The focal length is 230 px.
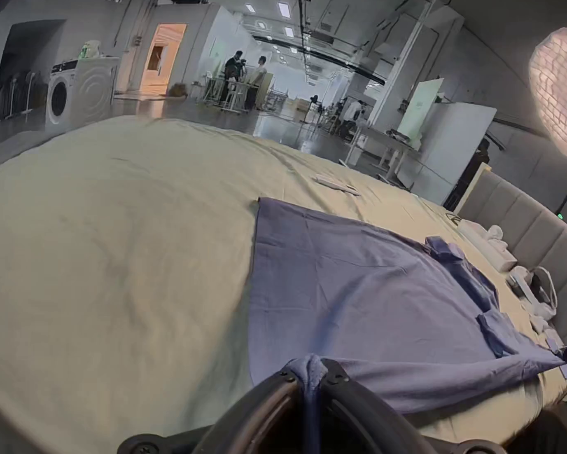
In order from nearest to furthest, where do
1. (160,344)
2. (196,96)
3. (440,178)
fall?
(160,344) → (440,178) → (196,96)

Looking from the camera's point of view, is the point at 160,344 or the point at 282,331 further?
the point at 282,331

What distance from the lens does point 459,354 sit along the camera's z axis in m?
0.226

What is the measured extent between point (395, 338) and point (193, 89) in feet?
23.380

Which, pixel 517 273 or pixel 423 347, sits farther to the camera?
pixel 517 273

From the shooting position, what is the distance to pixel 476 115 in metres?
2.196

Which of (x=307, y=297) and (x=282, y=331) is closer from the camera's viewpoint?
(x=282, y=331)

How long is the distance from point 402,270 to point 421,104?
4.488 m

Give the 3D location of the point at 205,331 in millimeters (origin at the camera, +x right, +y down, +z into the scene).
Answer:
(-78, 97, 205)

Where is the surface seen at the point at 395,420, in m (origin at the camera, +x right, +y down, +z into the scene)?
(0.032, 0.058, 0.048)

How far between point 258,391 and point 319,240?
0.332 m

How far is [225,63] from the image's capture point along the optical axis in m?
5.403

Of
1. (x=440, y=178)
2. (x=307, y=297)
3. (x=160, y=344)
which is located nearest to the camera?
(x=160, y=344)

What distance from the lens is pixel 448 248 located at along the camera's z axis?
495mm

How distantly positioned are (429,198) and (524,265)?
103.05 inches

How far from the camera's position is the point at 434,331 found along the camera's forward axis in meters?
0.260

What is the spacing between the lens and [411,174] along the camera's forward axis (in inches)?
145.52

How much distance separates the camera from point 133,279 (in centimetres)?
22.9

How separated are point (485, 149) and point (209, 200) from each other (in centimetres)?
504.2

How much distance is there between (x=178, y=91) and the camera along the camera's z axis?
18.195 feet

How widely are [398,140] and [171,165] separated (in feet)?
11.623

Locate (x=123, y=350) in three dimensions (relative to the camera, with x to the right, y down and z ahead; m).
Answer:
(-0.148, 0.101, 0.160)

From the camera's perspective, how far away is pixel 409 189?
364.3cm
